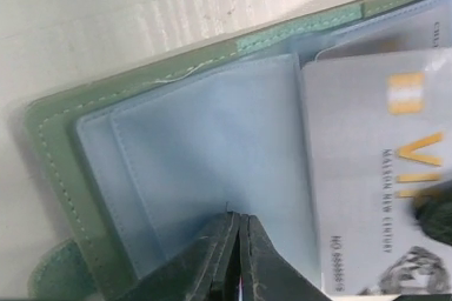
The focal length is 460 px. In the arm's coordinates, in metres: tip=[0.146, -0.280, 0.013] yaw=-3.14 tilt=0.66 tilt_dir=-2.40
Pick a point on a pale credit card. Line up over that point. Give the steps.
Pale credit card: pixel (401, 124)
Going straight down, the gripper lands at: (231, 213)
Gap right in the picture ~ 0.038 m
Gap up in the picture ~ 0.036 m
Picture right, in the arm's axes = (cos(yaw), sin(yaw)) = (cos(-3.14), sin(-3.14)) = (-1.000, -0.002)
Picture up, in the arm's axes = (-sin(yaw), cos(yaw)) = (0.002, -1.000)
Move = gap right * picture right + gap up * picture up = 0.038 * (-1.000, -0.002) + 0.036 * (0.002, -1.000) = (-0.038, -0.036) m
New position = tip + move = (0.146, -0.280) + (-0.038, -0.036) = (0.108, -0.316) m
Distance to move = sqrt((-0.038)**2 + (-0.036)**2) = 0.052 m
Already lined up (within 0.02 m)? 0.052 >= 0.02, so no
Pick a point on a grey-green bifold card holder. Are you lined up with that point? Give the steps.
Grey-green bifold card holder: pixel (173, 141)
Going straight down, the gripper lands at: (231, 213)
Gap right in the picture ~ -0.018 m
Gap up in the picture ~ 0.030 m
Picture right, in the arm's axes = (cos(yaw), sin(yaw)) = (cos(-3.14), sin(-3.14)) = (-1.000, -0.002)
Picture up, in the arm's axes = (-sin(yaw), cos(yaw)) = (0.002, -1.000)
Move = gap right * picture right + gap up * picture up = -0.018 * (-1.000, -0.002) + 0.030 * (0.002, -1.000) = (0.018, -0.030) m
New position = tip + move = (0.146, -0.280) + (0.018, -0.030) = (0.164, -0.310) m
Distance to move = sqrt(0.018**2 + (-0.030)**2) = 0.035 m
Lined up (within 0.02 m)? 0.035 >= 0.02, so no
